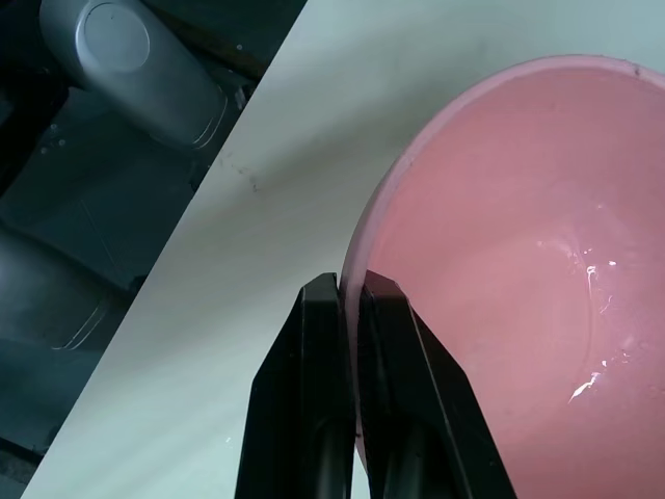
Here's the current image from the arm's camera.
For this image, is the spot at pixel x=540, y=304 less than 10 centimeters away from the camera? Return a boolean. false
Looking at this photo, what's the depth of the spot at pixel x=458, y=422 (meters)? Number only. 0.060
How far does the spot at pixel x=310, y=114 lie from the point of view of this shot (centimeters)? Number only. 26.4
